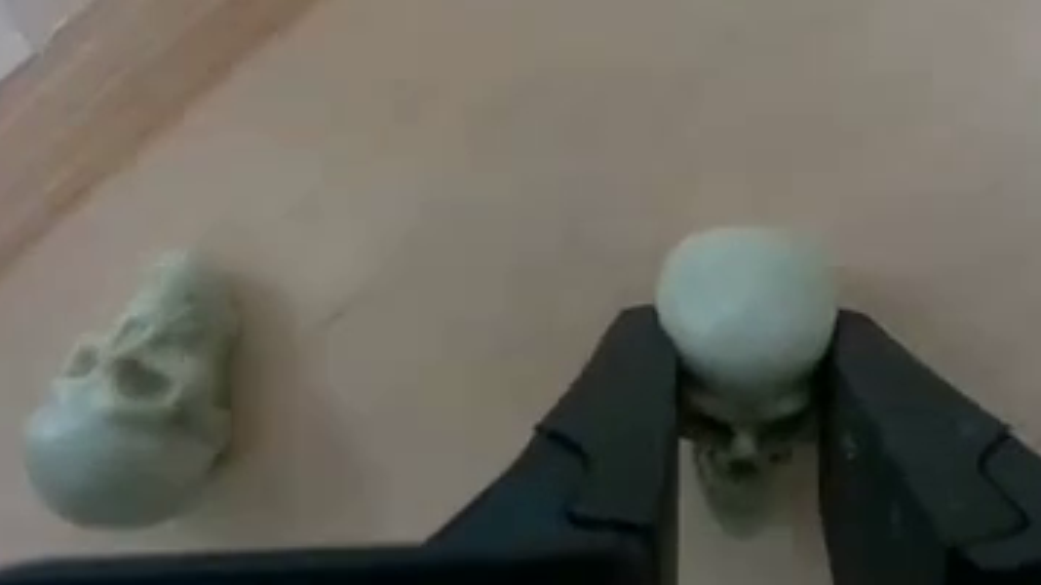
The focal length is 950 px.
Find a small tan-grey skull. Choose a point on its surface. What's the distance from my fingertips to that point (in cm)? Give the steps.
Where the fingertips would meet: pixel (748, 358), depth: about 11.0 cm
Small tan-grey skull: pixel (130, 422), depth: about 11.5 cm
Forward = object depth - fingertip depth = 11.5 - 11.0 = 0.5 cm
Right of the fingertips: about -7.5 cm
Down from the fingertips: about 0.9 cm
Total distance = sqrt(forward^2 + right^2 + down^2) = sqrt(0.5^2 + (-7.5)^2 + 0.9^2) = 7.6 cm
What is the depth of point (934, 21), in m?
0.114
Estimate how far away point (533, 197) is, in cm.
12.1
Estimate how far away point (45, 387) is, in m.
0.132
